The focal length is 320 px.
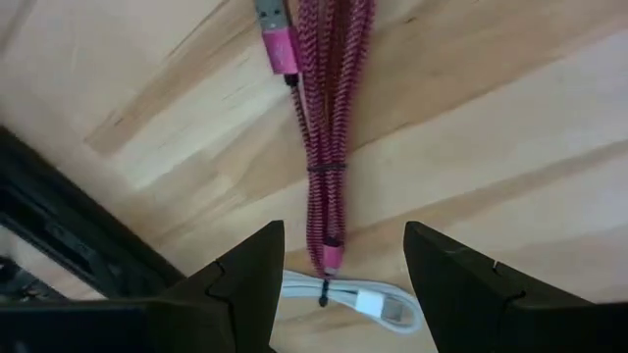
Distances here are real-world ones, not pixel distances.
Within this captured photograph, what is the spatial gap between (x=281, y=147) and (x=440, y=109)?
8.8 cm

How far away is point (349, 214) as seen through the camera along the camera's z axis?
20.7cm

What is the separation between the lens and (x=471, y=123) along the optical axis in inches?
6.12

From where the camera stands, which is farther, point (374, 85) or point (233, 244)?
point (233, 244)

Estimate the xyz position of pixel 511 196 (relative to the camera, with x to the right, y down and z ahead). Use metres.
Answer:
(0.109, 0.011, 0.177)

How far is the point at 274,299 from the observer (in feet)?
0.299

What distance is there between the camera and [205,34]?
15.2 cm

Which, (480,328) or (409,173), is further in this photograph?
(409,173)

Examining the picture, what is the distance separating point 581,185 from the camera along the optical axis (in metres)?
0.165

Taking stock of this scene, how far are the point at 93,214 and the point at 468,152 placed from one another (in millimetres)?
265

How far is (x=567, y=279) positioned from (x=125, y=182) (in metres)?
0.311

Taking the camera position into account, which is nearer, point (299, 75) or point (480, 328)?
point (480, 328)

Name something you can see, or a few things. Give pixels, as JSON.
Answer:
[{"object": "white cable", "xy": [352, 299]}, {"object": "bundled magenta braided cable", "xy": [329, 119]}]

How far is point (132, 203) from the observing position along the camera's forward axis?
23.9cm

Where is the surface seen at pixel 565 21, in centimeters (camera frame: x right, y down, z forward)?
(9.8, -6.1, 12.4)

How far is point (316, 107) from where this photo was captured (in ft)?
0.504

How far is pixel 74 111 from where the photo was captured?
7.70 inches

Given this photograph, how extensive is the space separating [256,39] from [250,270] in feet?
0.387
